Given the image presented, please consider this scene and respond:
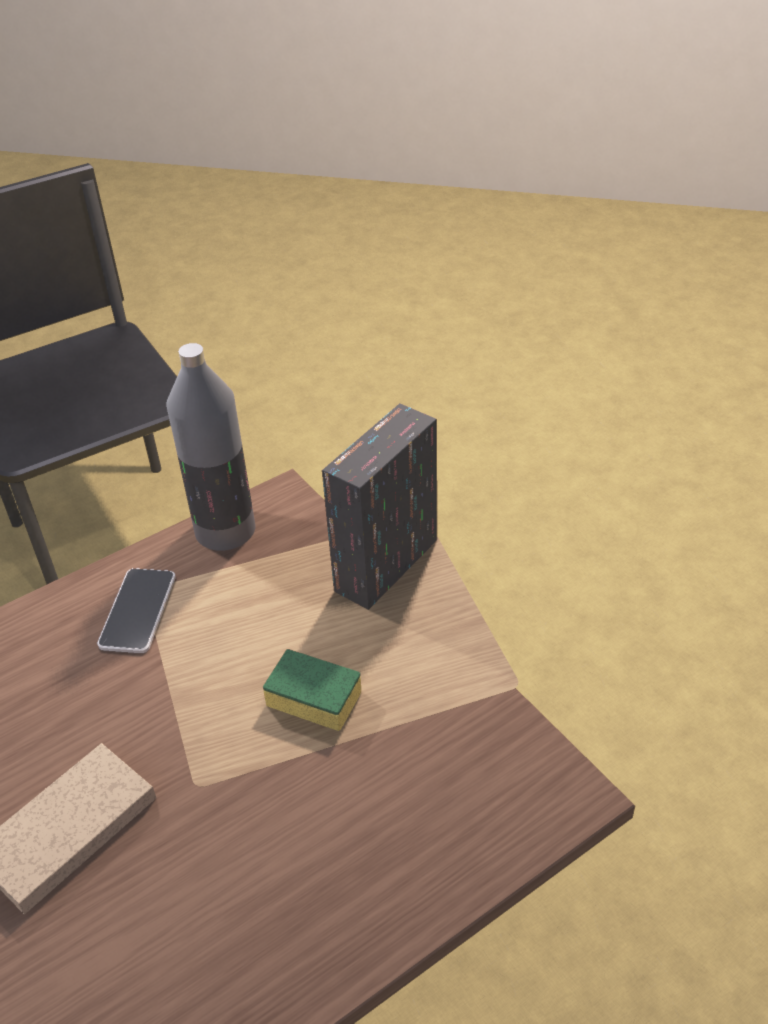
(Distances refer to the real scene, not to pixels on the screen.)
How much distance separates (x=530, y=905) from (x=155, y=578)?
0.964 metres

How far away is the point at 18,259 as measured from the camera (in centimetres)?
231.2

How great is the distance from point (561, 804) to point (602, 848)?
0.885 metres

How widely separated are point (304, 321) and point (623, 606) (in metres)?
1.457

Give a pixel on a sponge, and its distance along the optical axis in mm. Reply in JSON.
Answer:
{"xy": [312, 689], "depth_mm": 1282}

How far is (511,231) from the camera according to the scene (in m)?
3.717

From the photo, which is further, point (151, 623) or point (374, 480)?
point (151, 623)

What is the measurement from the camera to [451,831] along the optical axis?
118.0 cm

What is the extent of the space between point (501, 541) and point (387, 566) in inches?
48.22

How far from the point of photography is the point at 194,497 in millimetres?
1455

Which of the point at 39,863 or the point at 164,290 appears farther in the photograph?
the point at 164,290

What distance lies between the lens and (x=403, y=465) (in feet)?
4.394

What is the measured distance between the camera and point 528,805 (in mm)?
1200

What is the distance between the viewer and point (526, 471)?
2793mm

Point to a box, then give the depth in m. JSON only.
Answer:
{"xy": [382, 504], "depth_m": 1.335}

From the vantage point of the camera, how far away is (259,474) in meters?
2.823

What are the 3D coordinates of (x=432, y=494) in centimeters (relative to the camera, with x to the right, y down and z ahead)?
(6.5, -2.4, 144.1)

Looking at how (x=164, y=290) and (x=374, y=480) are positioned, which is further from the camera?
(x=164, y=290)

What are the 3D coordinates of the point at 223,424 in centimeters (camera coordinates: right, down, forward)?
(-20.7, -11.3, 137.6)
